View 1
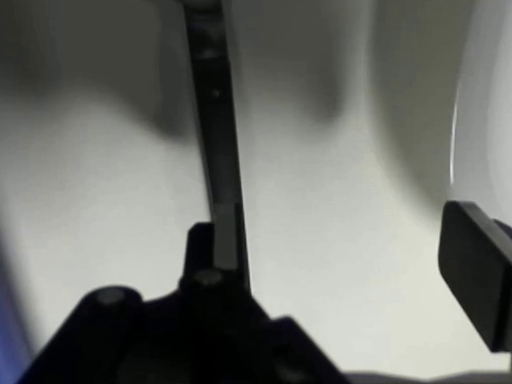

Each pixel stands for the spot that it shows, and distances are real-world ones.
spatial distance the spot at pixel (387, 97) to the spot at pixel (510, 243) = 0.085m
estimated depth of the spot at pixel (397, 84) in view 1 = 0.212m
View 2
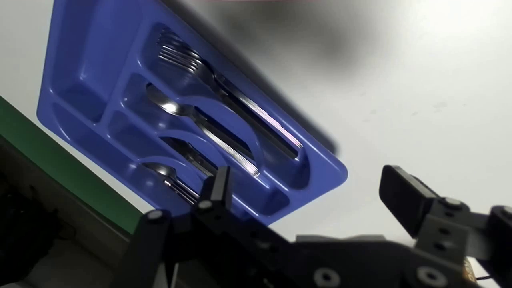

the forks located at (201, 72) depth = 0.308m
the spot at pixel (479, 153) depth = 0.274m
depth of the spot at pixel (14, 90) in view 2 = 0.457m
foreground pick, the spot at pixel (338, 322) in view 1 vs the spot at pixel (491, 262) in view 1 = the spot at pixel (491, 262) in view 1
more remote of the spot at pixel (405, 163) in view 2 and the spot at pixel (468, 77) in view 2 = the spot at pixel (405, 163) in view 2
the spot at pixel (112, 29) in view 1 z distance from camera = 0.185m
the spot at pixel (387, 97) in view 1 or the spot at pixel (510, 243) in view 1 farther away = the spot at pixel (387, 97) in view 1
